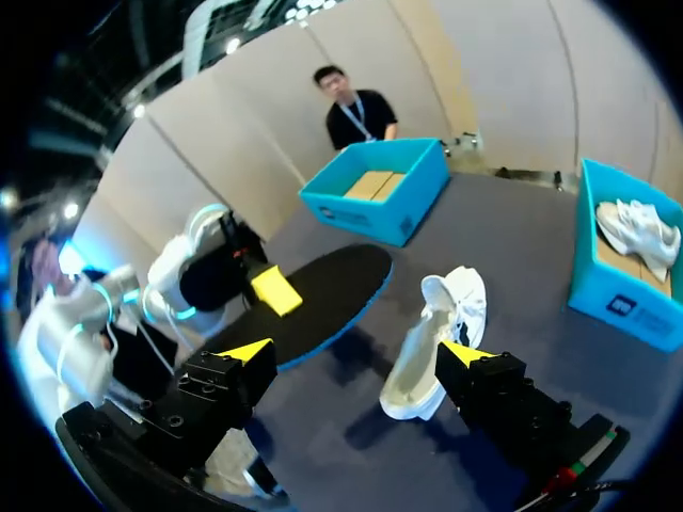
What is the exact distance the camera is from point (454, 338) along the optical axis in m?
0.286

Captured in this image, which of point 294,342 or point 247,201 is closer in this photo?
point 294,342

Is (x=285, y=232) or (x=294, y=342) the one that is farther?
(x=285, y=232)

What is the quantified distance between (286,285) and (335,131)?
1523 millimetres

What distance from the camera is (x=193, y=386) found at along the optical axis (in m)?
0.055

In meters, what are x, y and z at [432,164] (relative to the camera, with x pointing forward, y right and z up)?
(0.539, 0.204, 0.261)

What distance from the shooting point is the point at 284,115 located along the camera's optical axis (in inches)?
56.37

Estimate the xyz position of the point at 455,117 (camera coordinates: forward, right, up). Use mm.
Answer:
(1841, 1035, 1519)

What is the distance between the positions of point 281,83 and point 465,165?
1.770 metres

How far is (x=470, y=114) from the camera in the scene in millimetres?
1687

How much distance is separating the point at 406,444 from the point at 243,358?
36.2cm

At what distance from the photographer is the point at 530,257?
0.367 m

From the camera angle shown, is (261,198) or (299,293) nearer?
(299,293)

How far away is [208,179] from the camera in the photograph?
1.222m

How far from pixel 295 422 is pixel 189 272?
1.287ft

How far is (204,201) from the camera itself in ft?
4.164

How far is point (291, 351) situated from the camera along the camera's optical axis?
5.27 inches

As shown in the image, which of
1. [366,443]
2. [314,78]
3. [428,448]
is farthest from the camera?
[314,78]

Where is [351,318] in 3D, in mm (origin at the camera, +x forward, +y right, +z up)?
(148, -3, -38)

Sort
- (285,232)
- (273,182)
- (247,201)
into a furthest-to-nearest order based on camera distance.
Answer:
(273,182), (247,201), (285,232)

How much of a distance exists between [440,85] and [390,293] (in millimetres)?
2253

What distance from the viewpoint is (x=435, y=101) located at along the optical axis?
175.4 centimetres

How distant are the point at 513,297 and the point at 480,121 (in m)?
1.552
